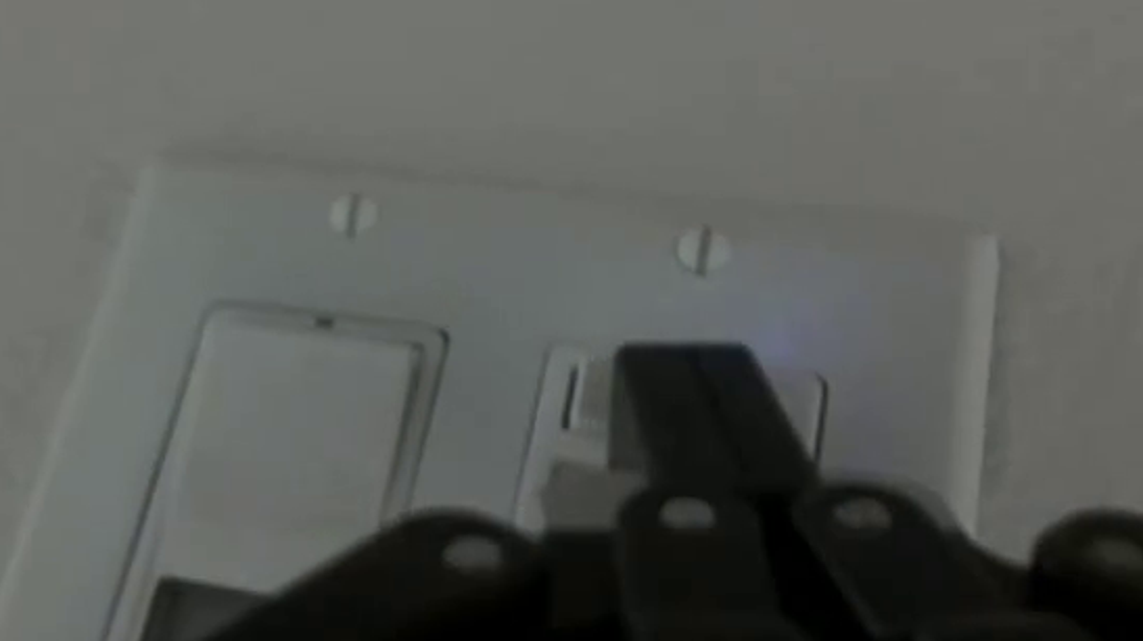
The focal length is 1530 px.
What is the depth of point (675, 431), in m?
0.145
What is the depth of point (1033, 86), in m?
0.199
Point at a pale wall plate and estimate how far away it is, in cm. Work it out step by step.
Pixel: (494, 247)
Opposite edges: (41, 475), (979, 232)
Size in pixels = √((979 − 41)² + (475 − 232)²) = 969 px
Real size ≈ 12.2 cm
Distance from the camera = focal length × real size ÷ size in pixels = 1530 × 12.2 ÷ 969 = 19.3 cm
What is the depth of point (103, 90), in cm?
22.9
